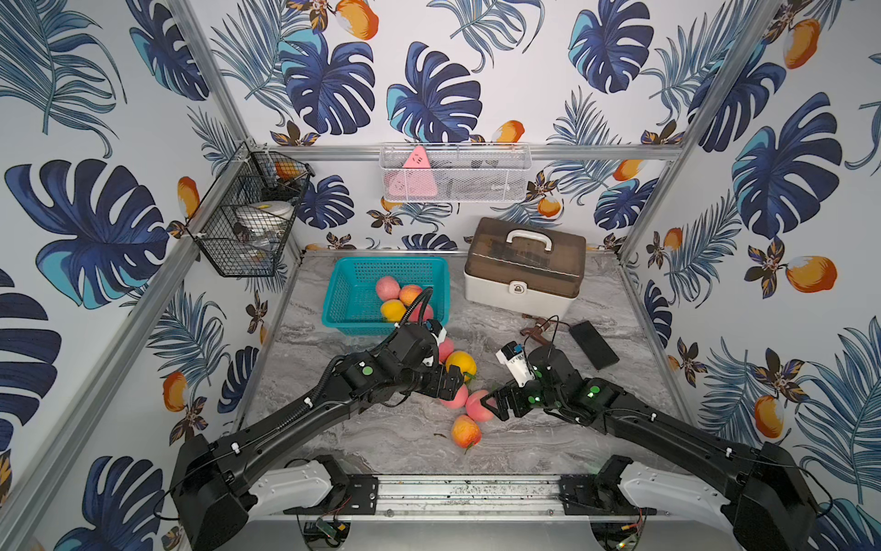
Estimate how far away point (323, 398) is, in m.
0.487
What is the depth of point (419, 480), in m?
0.787
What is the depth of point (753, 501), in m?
0.400
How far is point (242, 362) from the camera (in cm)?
95.6
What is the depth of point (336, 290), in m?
1.021
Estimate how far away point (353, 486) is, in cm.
76.5
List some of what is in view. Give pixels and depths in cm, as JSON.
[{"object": "orange peach", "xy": [466, 432], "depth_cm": 79.2}, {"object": "brown white storage box", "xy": [511, 265], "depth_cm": 93.2}, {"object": "black phone", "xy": [590, 341], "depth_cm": 99.8}, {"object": "white bowl in wire basket", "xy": [265, 219], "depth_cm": 81.8}, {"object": "aluminium base rail", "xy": [357, 497], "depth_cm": 75.2}, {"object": "pink triangle object", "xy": [416, 179], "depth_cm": 91.0}]
